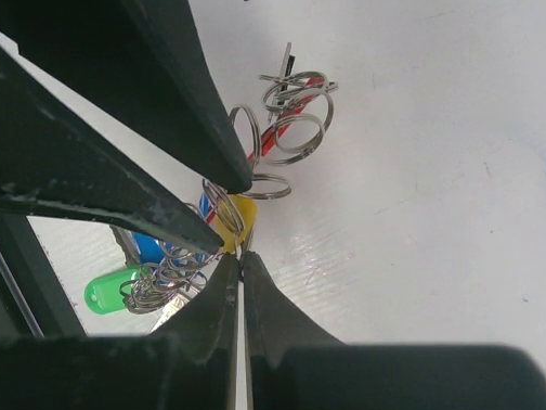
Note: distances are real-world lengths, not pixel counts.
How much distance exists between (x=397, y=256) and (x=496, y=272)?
0.062 metres

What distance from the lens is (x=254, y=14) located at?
0.808 feet

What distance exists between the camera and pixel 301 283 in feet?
0.853

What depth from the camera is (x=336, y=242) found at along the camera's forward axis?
259 mm

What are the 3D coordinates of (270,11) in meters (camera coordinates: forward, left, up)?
(0.246, 0.002, 0.112)

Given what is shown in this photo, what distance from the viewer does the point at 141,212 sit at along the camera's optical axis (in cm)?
8.0

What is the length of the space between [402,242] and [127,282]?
0.165m

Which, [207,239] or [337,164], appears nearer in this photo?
[207,239]

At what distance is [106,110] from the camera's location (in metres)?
0.103

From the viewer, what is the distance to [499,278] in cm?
26.5

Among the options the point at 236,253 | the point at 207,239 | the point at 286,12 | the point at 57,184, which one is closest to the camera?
the point at 57,184

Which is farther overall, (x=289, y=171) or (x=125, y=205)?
(x=289, y=171)

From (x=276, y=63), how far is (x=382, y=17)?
2.62 inches

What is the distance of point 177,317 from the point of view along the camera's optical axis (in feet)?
0.287

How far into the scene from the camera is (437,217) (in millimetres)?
260

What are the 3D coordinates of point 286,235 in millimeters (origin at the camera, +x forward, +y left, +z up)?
(257, -8, -19)

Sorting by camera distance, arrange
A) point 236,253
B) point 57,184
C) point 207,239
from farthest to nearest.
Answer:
1. point 236,253
2. point 207,239
3. point 57,184

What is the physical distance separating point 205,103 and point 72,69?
3.2 centimetres

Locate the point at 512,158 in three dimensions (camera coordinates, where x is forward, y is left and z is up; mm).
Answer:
(260, -142, 27)

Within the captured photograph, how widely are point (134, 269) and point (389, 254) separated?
0.153 m

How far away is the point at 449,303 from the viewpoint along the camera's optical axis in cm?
26.5

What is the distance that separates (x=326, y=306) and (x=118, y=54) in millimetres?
214
